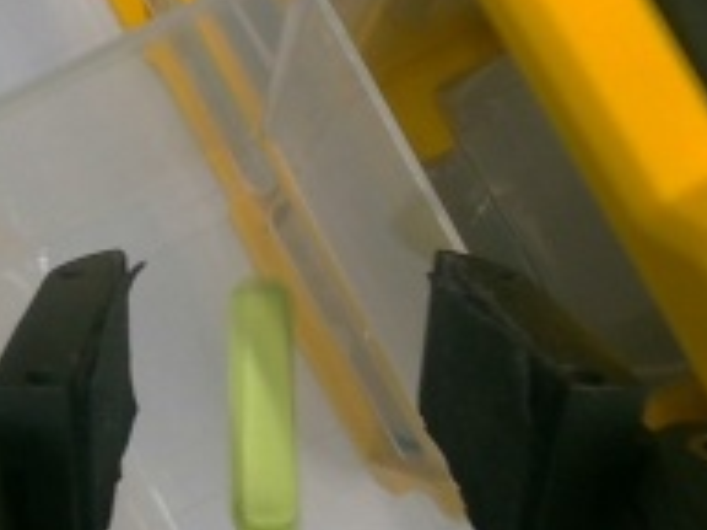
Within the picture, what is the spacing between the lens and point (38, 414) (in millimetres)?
70

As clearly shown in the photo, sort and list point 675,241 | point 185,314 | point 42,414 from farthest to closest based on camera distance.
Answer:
point 185,314
point 675,241
point 42,414

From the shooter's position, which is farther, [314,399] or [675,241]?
[314,399]

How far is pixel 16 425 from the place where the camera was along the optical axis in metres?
0.070

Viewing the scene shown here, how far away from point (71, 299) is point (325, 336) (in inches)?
11.54

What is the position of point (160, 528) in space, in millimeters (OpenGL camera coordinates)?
(-95, -130, -381)

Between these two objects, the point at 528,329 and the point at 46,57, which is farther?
the point at 46,57

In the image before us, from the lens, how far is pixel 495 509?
0.090 m

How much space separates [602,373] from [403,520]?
1.148ft

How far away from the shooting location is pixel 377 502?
407 mm

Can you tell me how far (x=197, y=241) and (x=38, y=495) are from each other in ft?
1.117

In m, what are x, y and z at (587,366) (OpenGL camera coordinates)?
(0.022, -0.010, -0.081)

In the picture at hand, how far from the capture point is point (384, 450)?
0.379 meters

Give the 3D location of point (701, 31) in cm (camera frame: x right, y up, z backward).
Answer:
(5.0, 3.4, -12.8)

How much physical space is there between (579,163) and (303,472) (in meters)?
0.302

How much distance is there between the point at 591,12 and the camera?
12.5cm

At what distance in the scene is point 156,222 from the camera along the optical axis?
1.326 ft

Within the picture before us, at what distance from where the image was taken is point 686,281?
12.3 cm

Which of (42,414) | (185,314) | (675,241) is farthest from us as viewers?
(185,314)

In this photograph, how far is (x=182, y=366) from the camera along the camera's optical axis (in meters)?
0.397

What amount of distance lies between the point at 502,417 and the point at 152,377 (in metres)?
0.328
